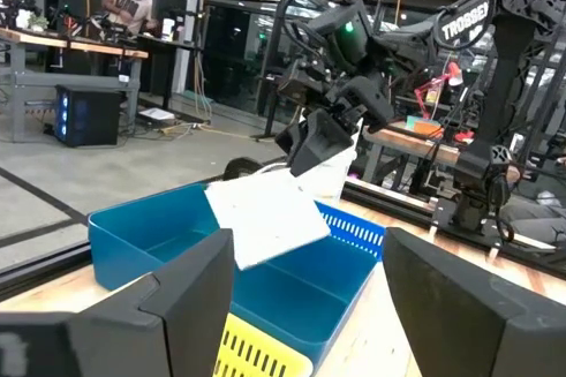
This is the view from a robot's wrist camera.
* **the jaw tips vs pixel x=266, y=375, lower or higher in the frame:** higher
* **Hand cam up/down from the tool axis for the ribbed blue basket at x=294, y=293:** down
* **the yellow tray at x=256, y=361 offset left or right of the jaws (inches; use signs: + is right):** -1.0
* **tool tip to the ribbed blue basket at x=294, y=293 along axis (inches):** 10.6
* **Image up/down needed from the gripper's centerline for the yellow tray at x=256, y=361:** down
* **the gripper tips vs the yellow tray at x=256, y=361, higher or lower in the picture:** higher
